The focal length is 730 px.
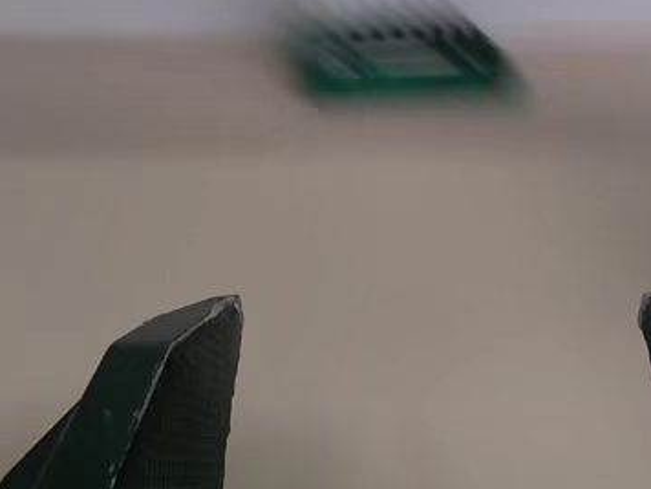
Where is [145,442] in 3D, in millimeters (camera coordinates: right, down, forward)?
(-16, 18, 67)

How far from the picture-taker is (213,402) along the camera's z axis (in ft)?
0.294

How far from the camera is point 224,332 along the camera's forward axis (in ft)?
0.310

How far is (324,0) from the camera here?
55.6cm

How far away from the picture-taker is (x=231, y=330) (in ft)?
0.323

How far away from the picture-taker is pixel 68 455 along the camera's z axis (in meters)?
0.065

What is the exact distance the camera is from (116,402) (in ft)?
0.226

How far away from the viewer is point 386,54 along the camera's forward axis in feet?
1.751

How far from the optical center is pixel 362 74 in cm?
51.1

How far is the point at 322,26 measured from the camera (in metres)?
0.563
